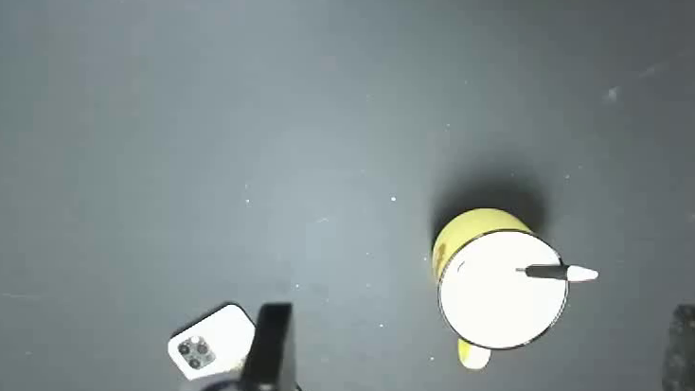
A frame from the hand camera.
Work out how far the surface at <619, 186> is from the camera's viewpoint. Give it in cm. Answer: 58.3
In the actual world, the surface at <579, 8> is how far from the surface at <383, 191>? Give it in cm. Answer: 21.0
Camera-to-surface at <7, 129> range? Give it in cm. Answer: 57.3
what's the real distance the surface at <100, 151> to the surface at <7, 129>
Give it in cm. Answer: 7.6
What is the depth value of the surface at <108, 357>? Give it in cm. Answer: 62.2
